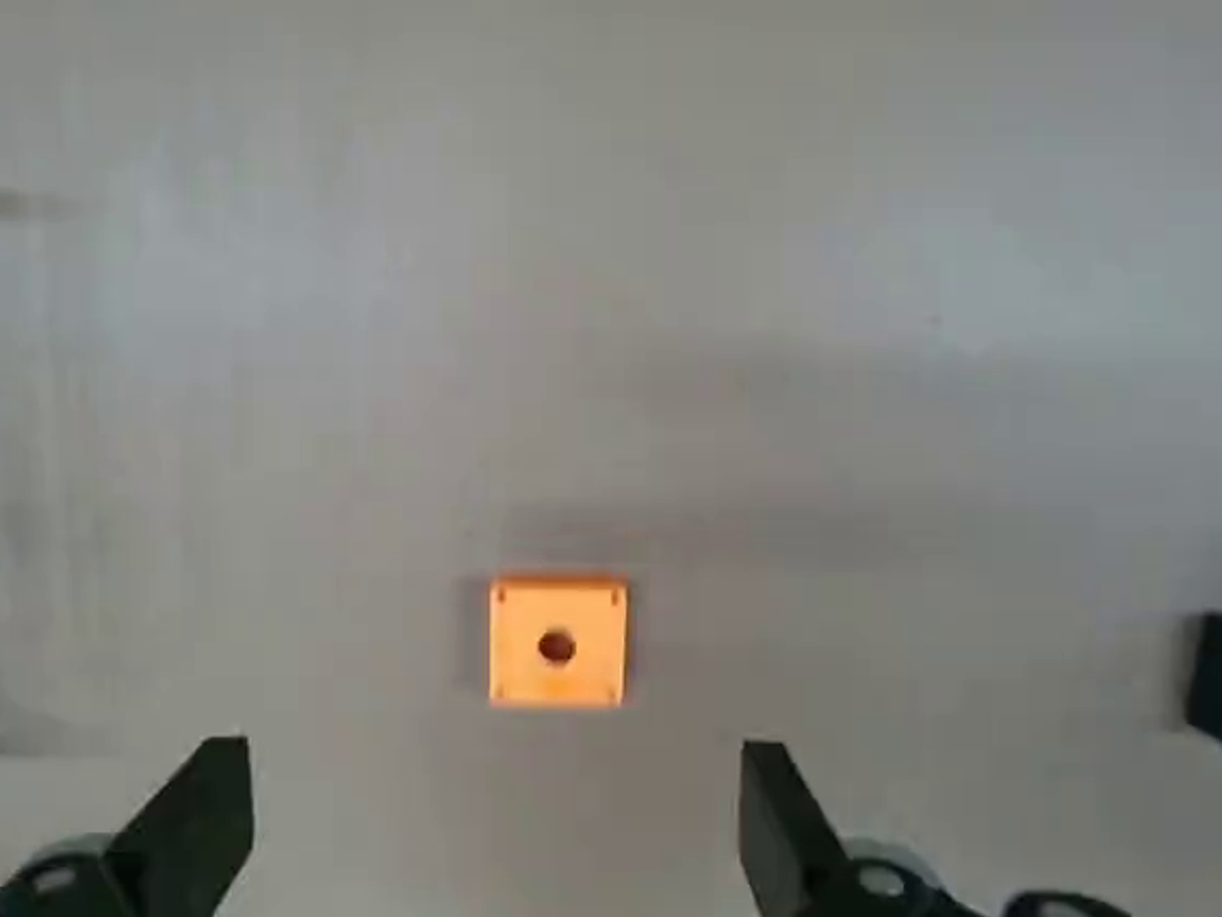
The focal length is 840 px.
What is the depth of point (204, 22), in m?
0.45
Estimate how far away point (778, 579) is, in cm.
51.3
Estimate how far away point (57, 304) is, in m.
0.48
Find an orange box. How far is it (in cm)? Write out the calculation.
Position in the image: (557, 629)
Edge pixels: (490, 641), (625, 641)
Span in the image = 625 − 490 = 135 px
True span ≈ 7.7 cm
Distance from the camera = focal length × true span ÷ span in the image = 840 × 7.7 ÷ 135 = 47.9 cm
